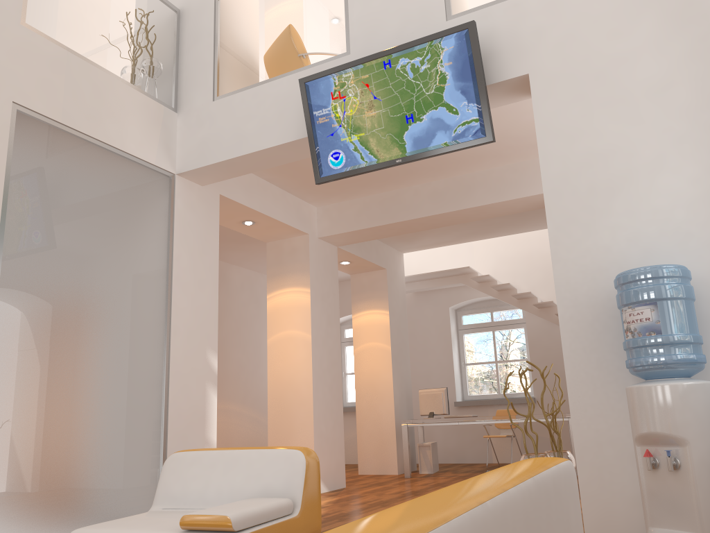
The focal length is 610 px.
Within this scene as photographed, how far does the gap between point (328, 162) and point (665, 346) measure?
2650 millimetres

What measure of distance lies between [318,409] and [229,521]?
459cm

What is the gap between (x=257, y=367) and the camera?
10527 mm

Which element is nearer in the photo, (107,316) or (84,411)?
(84,411)

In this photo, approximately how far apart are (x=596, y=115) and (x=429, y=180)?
126 inches

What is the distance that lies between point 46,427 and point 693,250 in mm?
4165

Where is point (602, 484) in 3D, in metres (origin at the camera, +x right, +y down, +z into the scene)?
(1.39, 1.22, 3.45)

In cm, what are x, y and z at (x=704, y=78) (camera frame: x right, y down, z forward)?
(205, -111, 361)

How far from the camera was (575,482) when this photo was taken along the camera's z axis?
1790 millimetres

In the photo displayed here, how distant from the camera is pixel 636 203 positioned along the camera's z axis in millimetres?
3650

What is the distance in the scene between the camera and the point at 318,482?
3.20 meters

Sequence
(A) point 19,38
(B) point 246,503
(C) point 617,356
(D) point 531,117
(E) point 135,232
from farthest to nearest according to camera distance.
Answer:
(D) point 531,117 > (E) point 135,232 > (A) point 19,38 > (C) point 617,356 > (B) point 246,503

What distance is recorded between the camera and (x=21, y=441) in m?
3.92

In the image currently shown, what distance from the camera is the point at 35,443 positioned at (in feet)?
13.1

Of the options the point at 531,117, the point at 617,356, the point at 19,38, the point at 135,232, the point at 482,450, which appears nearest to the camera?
the point at 617,356

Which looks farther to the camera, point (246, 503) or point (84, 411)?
point (84, 411)

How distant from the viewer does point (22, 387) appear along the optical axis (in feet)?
13.1

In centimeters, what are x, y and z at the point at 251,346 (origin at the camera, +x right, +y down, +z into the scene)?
(-176, 136, 1045)

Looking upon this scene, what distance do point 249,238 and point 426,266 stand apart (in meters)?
3.65

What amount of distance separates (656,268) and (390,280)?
642 cm

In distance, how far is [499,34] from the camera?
169 inches

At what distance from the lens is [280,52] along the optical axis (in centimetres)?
526

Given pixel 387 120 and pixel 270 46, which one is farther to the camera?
pixel 270 46
